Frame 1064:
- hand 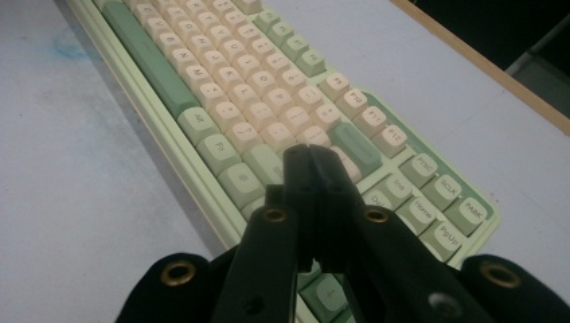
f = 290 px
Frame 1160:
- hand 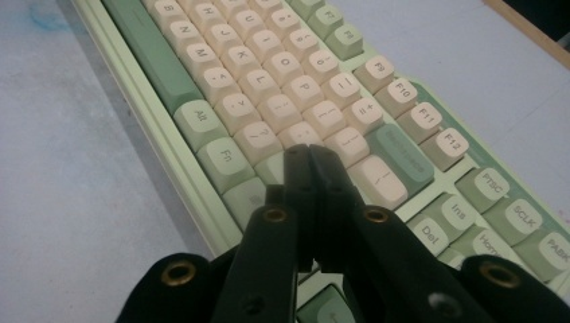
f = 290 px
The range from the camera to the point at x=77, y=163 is 0.137 metres.
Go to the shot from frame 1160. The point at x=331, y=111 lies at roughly 0.149 metres from the camera.
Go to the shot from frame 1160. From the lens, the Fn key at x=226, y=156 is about 0.126 metres away.
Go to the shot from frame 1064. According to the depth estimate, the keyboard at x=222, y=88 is 0.196 metres from the camera.
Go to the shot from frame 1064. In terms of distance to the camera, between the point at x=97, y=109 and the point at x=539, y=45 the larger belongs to the point at x=539, y=45.
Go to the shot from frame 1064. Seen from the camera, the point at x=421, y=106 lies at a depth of 0.290 metres.
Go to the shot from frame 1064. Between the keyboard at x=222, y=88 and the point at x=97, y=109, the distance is 0.083 metres.
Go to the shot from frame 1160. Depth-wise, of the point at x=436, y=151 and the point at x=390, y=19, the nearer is the point at x=436, y=151.
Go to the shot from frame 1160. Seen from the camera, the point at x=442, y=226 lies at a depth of 0.130 metres.
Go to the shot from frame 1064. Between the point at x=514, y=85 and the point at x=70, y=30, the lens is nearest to the point at x=70, y=30.
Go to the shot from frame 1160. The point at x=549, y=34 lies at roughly 1.247 metres from the camera.
